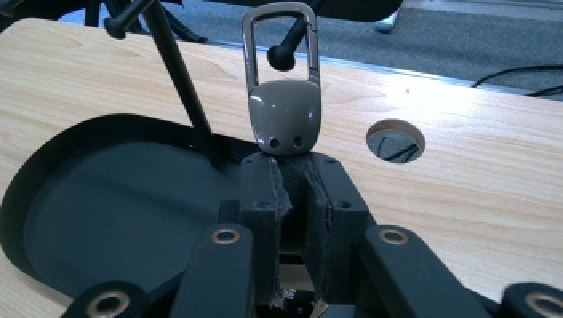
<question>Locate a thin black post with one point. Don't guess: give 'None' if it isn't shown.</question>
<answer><181, 72></answer>
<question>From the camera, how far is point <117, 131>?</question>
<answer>12.6 inches</answer>
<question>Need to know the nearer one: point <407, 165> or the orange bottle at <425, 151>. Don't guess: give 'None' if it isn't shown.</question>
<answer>None</answer>
